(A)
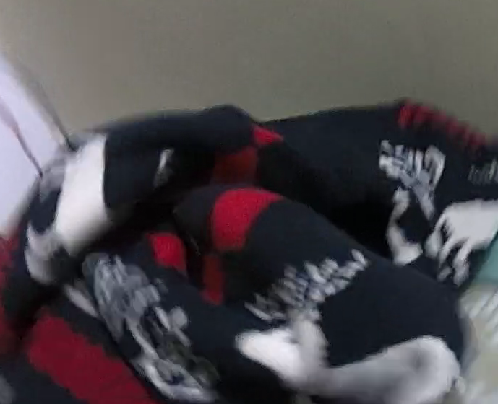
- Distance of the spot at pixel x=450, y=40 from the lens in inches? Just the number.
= 11.7
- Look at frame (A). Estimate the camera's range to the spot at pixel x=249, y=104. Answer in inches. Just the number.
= 18.0
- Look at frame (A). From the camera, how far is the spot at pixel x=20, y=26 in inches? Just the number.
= 23.2
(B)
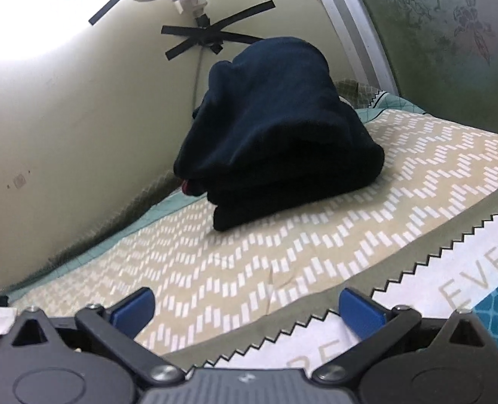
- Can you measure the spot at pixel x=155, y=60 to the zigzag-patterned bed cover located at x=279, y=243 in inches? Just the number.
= 17.5
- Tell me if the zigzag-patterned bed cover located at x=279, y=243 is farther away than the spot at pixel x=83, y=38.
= no
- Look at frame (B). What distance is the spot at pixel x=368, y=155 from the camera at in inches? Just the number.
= 9.0
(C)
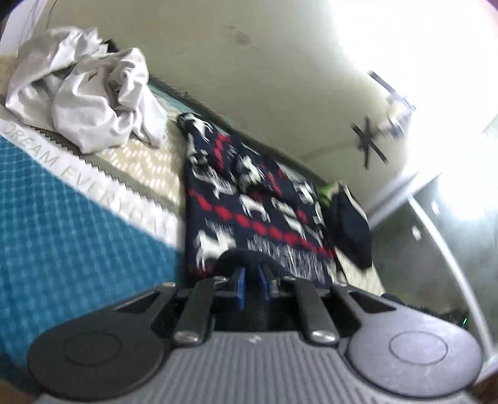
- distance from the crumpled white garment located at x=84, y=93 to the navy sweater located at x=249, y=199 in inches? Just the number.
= 11.3
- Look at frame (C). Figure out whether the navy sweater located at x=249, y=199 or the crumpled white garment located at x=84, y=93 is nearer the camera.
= crumpled white garment
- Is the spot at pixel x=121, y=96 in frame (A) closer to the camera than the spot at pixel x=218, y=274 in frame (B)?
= no
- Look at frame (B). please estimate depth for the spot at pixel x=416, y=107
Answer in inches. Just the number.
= 16.3
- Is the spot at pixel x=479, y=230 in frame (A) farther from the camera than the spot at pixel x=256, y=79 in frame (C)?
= no
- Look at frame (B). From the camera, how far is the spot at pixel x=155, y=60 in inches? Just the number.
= 18.7
